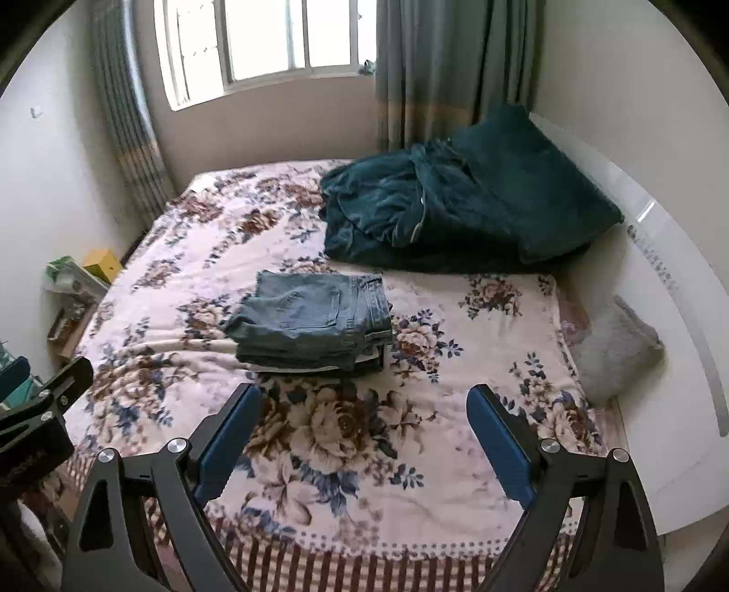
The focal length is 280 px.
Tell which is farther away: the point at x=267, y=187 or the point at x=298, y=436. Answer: point at x=267, y=187
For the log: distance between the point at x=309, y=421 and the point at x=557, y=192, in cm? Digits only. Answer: 97.6
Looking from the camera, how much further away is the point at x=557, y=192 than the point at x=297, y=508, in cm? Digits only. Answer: 23.9
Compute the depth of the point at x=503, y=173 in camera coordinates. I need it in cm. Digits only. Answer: 81.8
